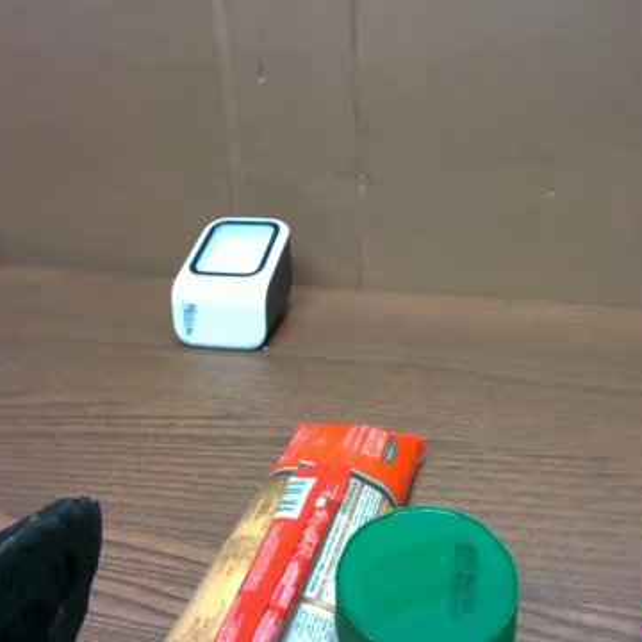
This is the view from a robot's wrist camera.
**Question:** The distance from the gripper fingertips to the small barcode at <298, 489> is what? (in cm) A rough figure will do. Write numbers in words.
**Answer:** Twenty-two centimetres.

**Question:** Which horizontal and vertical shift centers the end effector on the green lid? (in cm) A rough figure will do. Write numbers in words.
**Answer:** Right: two centimetres and down: nine centimetres.

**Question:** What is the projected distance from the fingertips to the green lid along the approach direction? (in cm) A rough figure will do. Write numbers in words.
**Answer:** Eight centimetres.

